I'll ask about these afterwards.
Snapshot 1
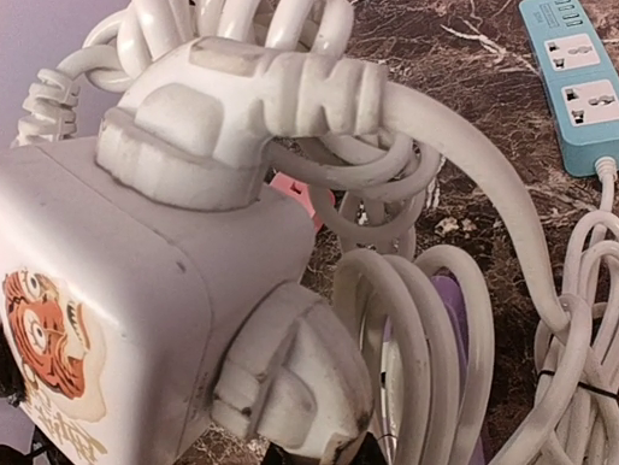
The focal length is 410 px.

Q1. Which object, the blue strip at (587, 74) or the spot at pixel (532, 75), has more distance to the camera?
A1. the spot at pixel (532, 75)

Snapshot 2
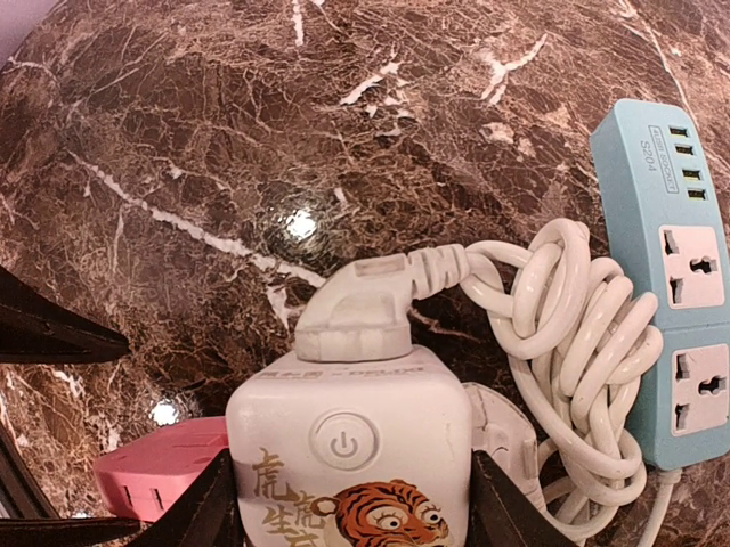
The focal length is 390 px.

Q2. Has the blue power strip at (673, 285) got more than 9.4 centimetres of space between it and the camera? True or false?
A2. true

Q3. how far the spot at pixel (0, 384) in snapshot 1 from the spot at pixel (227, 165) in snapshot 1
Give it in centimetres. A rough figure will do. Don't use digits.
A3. six centimetres

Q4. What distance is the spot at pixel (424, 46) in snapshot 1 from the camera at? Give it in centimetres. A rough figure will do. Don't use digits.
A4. thirty-four centimetres

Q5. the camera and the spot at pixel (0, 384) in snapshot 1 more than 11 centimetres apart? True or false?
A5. false

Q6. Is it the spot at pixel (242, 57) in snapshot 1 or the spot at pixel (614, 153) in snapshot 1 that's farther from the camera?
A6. the spot at pixel (614, 153) in snapshot 1

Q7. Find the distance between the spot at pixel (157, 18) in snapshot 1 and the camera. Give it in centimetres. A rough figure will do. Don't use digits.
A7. eight centimetres

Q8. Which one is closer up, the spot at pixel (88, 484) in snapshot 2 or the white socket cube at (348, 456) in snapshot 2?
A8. the white socket cube at (348, 456) in snapshot 2

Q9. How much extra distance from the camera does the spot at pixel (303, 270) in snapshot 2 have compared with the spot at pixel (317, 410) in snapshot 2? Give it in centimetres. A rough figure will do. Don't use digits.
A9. nine centimetres

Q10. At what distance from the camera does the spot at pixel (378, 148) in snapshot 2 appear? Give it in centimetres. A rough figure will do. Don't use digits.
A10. eighteen centimetres

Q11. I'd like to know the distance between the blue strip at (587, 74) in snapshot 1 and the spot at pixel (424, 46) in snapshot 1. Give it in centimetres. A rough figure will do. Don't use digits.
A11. seventeen centimetres

